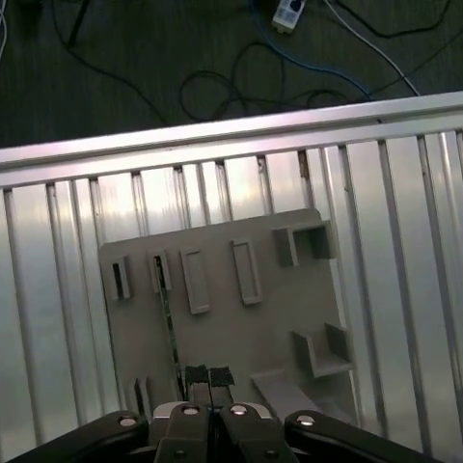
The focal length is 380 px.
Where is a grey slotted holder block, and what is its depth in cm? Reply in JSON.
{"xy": [238, 303], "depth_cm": 34.8}
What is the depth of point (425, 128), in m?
0.367
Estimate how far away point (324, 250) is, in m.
0.328
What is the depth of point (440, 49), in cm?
125.0
